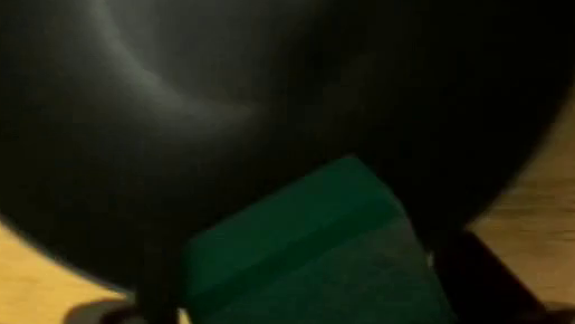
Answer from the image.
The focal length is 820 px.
Which sits further from the lens, the spot at pixel (116, 101) or the green block at pixel (329, 316)? Tell me briefly.
Looks like the spot at pixel (116, 101).
Please report the distance between the lens and the spot at pixel (139, 163). Measure in millimetres. Tell me briefly.
That's 264 mm.
Between the green block at pixel (329, 316) and the spot at pixel (174, 172), what's the distance, in millimetres? Tell me briefly.
The distance is about 139 mm.
Taking depth into account, what's the distance between the spot at pixel (139, 163) and the spot at pixel (116, 101), in millimetres? Tell me briefly.
Around 23 mm.
So how far is the spot at pixel (411, 72) from the spot at pixel (30, 29), in millimetres? Tell me briefly.
They're about 119 mm apart.
